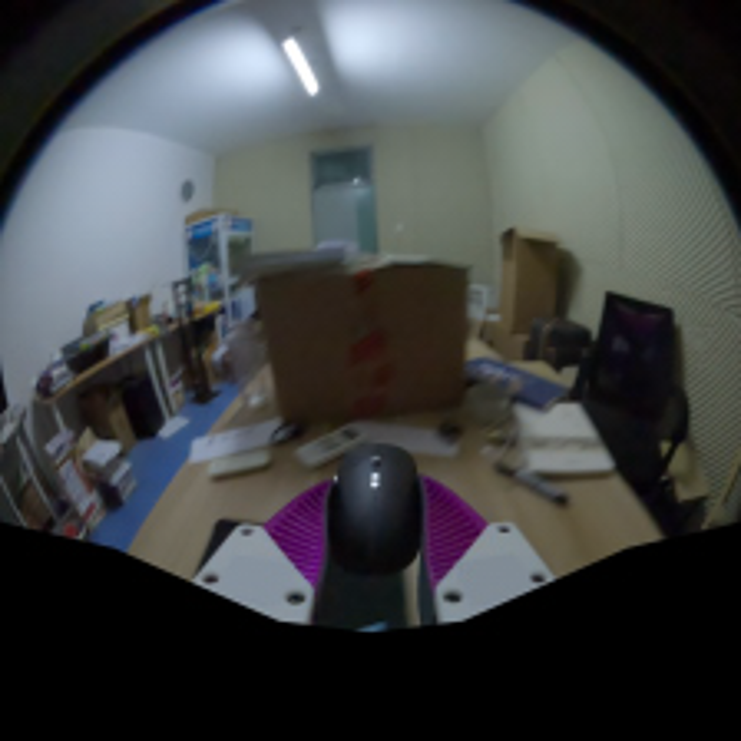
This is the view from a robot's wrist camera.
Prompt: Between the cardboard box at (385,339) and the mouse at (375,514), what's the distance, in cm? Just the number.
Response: 43.7

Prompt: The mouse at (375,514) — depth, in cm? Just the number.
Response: 12.2

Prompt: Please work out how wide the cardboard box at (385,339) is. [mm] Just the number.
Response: 388

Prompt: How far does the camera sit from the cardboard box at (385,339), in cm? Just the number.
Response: 54.0

